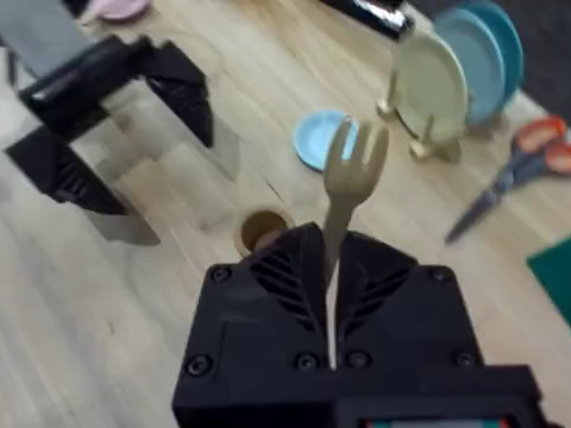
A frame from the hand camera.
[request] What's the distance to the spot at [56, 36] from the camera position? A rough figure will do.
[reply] The spot at [56, 36] sits 15 inches from the camera.
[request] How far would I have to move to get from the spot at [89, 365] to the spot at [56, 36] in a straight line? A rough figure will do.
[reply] The straight-line distance between the spot at [89, 365] and the spot at [56, 36] is 12 inches.
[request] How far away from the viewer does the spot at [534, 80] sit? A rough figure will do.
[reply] From the lens, the spot at [534, 80] is about 55 inches away.
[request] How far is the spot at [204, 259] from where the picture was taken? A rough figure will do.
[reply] Measured from the camera, the spot at [204, 259] is 18 inches away.
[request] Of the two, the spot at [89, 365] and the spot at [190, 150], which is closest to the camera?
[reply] Of the two, the spot at [89, 365] and the spot at [190, 150], the one nearest the camera is the spot at [89, 365].
